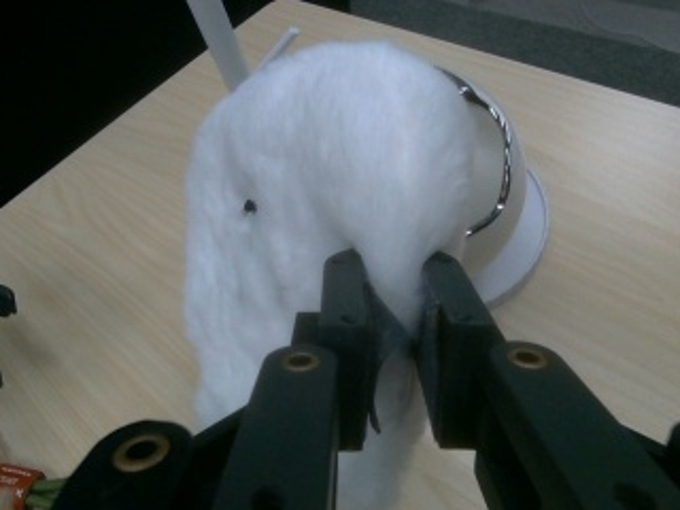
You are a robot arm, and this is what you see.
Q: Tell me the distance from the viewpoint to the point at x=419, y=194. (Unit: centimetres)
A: around 9.5 centimetres
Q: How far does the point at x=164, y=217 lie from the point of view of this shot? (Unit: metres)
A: around 0.382 metres
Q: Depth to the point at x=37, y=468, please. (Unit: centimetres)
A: around 29.0 centimetres
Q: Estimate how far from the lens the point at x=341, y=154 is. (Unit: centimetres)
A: around 10.0 centimetres
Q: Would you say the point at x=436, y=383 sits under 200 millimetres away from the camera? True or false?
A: true
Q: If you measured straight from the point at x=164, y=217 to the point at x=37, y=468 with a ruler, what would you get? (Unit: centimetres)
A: around 19.4 centimetres
